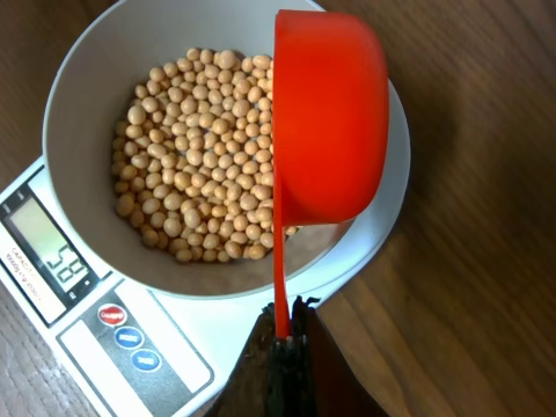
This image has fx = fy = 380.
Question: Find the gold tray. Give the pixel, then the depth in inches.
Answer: no gold tray in view

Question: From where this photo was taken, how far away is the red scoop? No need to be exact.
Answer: ~3 in

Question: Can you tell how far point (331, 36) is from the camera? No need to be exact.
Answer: ~4 in

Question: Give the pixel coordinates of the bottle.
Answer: no bottle in view

